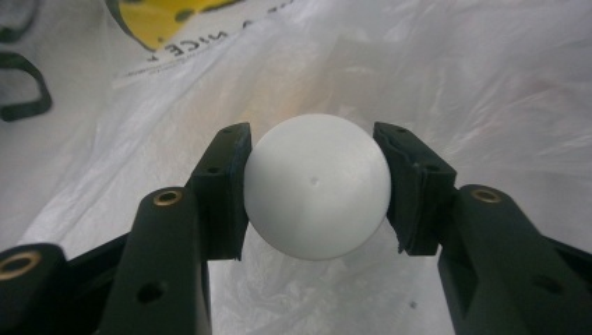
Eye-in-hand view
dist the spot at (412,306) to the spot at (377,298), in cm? ~1.6 centimeters.
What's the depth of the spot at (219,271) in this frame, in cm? ~18.1 centimeters.
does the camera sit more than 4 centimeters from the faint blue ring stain Not found.
